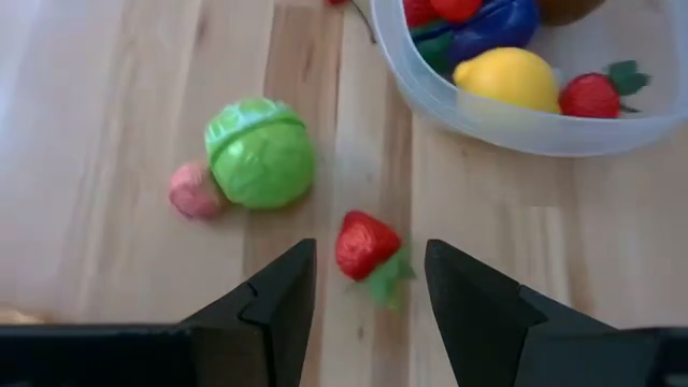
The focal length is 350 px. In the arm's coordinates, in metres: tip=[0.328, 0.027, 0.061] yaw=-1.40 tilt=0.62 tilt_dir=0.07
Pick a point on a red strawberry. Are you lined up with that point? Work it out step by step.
Red strawberry: at (366, 246)
Spot straight below the gripper: (363, 267)
Offset right in the picture ≈ 0.002 m
Offset up in the picture ≈ 0.009 m
Picture right, in the arm's axes = (cos(yaw), sin(yaw)) = (cos(-1.40), sin(-1.40)) = (0.170, -0.985)
Picture up, in the arm's axes = (-sin(yaw), cos(yaw)) = (0.985, 0.170)
Move = offset right × picture right + offset up × picture up = 0.002 × (0.170, -0.985) + 0.009 × (0.985, 0.170) = (0.009, 0.000) m
Goal = tip + move = (0.328, 0.027) + (0.009, 0.000) = (0.337, 0.027) m
Distance to move = √(0.009² + 0.000²) = 0.009 m
Lined up (within 0.02 m)? 0.009 < 0.02, so yes
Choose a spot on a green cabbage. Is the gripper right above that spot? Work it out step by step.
Green cabbage: at (260, 153)
Spot straight below the gripper: (363, 267)
Offset right in the picture ≈ -0.044 m
Offset up in the picture ≈ 0.046 m
Picture right, in the arm's axes = (cos(yaw), sin(yaw)) = (cos(-1.40), sin(-1.40)) = (0.170, -0.985)
Picture up, in the arm's axes = (-sin(yaw), cos(yaw)) = (0.985, 0.170)
Move = offset right × picture right + offset up × picture up = -0.044 × (0.170, -0.985) + 0.046 × (0.985, 0.170) = (0.038, 0.051) m
Goal = tip + move = (0.328, 0.027) + (0.038, 0.051) = (0.366, 0.078) m
Distance to move = √(0.038² + 0.051²) = 0.064 m
Lined up (within 0.02 m)? 0.064 ≥ 0.02, so no
